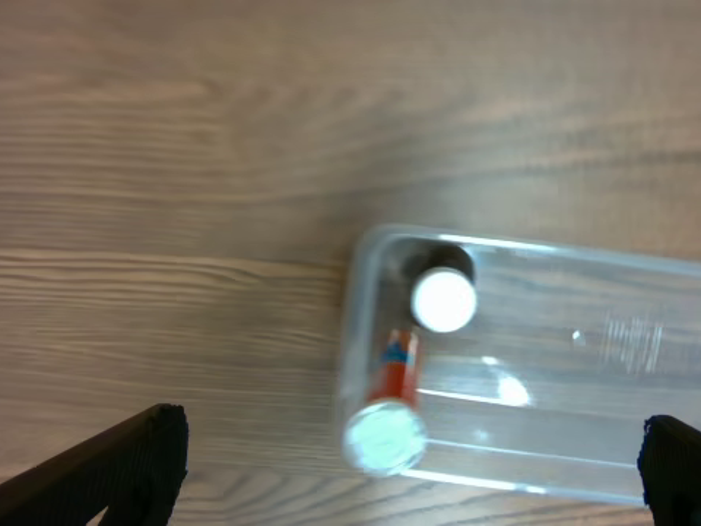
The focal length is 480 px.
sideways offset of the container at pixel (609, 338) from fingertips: 14.5 cm to the right
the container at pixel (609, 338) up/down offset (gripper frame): 13.0 cm down
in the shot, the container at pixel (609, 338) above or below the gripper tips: above
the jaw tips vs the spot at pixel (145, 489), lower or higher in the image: higher
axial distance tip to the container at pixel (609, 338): 21.8 cm
